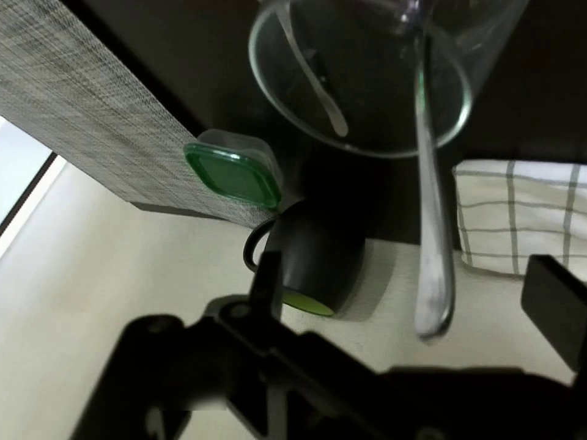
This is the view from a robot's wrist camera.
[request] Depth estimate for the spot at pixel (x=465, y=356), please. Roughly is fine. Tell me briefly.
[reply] 43 cm from the camera.
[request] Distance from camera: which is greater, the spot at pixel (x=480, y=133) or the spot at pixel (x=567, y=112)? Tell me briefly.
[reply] The spot at pixel (x=480, y=133) is the farther one.
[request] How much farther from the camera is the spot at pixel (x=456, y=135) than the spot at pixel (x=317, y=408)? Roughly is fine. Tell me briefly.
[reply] 22 cm more distance.
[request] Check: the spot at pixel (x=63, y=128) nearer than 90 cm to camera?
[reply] yes
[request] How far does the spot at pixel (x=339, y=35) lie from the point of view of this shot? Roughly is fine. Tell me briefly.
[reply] Approximately 26 cm.
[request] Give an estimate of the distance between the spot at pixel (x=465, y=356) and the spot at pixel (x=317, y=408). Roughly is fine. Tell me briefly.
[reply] Just about 40 cm.
